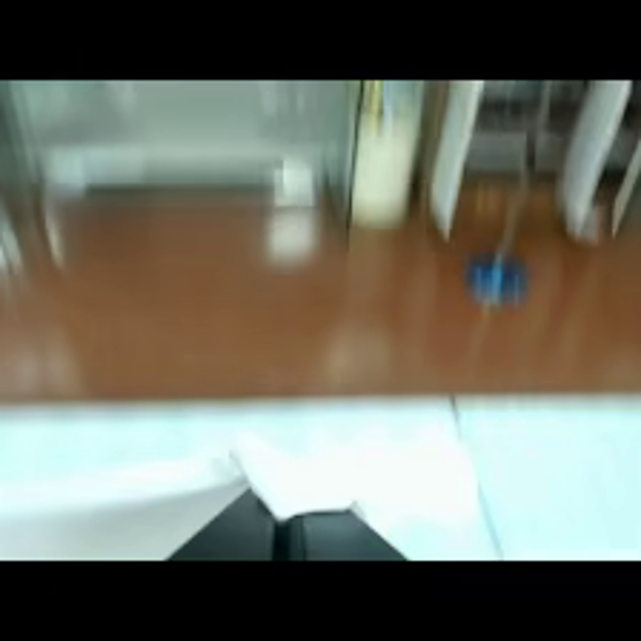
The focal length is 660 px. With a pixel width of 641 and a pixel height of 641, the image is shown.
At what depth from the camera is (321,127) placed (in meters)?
1.086

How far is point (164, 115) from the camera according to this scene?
1.046 metres

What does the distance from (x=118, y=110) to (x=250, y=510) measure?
999 millimetres

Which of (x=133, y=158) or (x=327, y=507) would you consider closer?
(x=327, y=507)

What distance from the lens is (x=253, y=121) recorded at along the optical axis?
3.507 ft

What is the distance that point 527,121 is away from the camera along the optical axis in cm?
106.5

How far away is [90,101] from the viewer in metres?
1.014

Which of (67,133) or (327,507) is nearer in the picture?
(327,507)

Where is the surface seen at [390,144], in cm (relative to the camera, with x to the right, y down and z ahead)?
(17.0, -32.1, 99.4)

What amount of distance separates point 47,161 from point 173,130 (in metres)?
0.212

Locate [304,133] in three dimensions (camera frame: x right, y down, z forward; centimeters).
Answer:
(4.4, -37.2, 109.2)

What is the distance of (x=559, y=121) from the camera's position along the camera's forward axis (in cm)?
107.0

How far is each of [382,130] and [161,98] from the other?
34.7 cm

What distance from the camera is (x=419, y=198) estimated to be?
1.125m

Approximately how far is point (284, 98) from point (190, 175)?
0.206 meters

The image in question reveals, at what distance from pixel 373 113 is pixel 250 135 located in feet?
0.738

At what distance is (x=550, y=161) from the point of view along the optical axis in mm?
1120

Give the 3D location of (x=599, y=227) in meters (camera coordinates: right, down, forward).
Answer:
(0.527, -0.211, 1.080)

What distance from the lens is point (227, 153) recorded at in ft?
3.618

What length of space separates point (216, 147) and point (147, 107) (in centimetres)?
12.6
